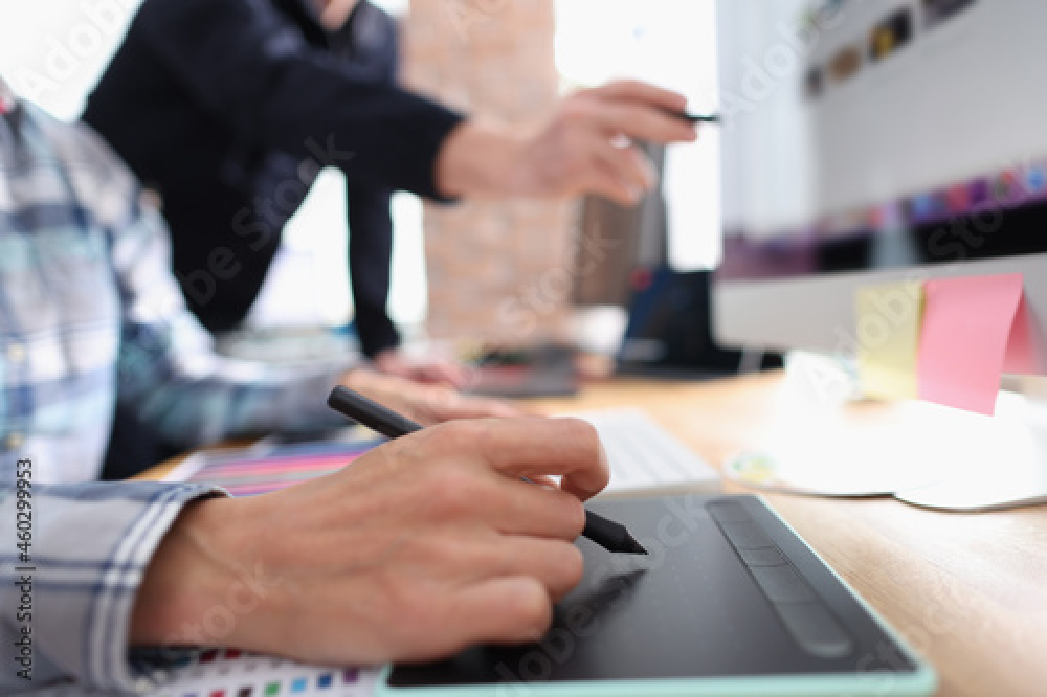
Operator: In this picture, how far from the camera is the yellow sticky note @ [888, 338]? (Unit: cm)
Robot: ~46.6 cm
Operator: What distance separates the graphics tablet @ [694, 620] from the camera? (Unit: cm)
Robot: ~29.6 cm
Operator: Determine whether the spot at pixel [901, 300] is positioned farther from the camera than the spot at pixel [1, 411]. Yes or no?
Robot: no
Operator: Judge whether the pink sticky note @ [966, 340] lies more than 80 cm away from the camera. Yes or no?
Robot: no
Operator: Is distance camera to the spot at pixel [419, 451] smaller than 62 cm? Yes or no?
Robot: yes
Operator: Say the depth of the spot at pixel [966, 21]. (Unit: cm)
Robot: ~41.6 cm
